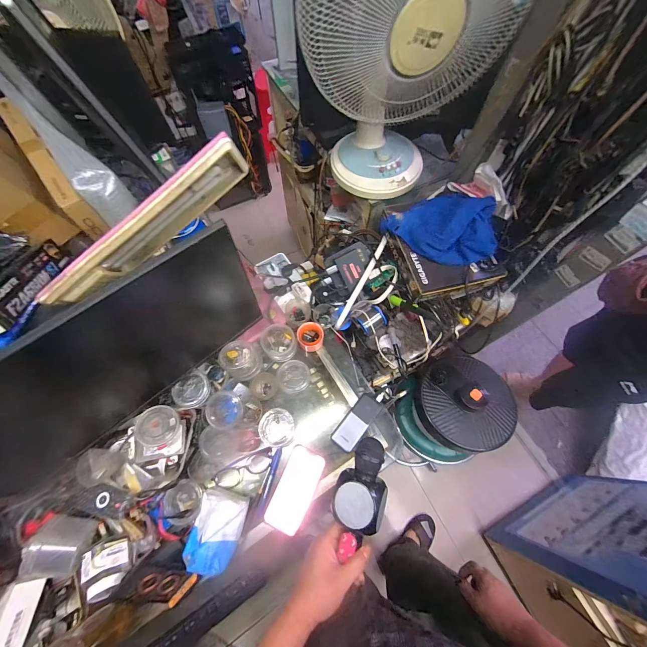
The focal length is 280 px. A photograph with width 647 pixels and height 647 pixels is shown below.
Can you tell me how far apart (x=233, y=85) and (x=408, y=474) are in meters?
2.367

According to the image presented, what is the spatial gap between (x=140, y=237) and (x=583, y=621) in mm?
1472

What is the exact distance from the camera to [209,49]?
60.10 inches

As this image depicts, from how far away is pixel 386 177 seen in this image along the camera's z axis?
812 mm

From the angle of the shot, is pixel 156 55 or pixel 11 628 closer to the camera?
pixel 11 628

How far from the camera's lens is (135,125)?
2.687 feet

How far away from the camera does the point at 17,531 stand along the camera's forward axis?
0.475 metres

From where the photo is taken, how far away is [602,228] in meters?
0.558

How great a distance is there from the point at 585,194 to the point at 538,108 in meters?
0.214

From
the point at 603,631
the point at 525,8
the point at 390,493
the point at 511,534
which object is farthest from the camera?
the point at 390,493

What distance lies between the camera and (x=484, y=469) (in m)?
1.417

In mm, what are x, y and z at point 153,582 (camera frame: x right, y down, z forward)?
(-296, 450, 488)

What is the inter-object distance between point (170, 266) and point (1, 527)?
574mm

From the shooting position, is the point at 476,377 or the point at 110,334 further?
the point at 476,377

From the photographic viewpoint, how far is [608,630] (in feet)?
2.509

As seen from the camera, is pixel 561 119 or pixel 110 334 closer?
pixel 561 119

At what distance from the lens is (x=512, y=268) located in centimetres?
69.3

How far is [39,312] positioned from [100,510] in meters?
0.379

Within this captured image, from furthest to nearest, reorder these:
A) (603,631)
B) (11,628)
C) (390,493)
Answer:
(390,493)
(603,631)
(11,628)

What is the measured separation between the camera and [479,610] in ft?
1.655

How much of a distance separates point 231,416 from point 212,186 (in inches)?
17.55

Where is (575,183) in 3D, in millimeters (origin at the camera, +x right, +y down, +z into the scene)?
(471, -262, 524)

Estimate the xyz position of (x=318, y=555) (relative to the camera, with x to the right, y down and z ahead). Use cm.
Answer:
(-0.8, 35.6, 43.0)
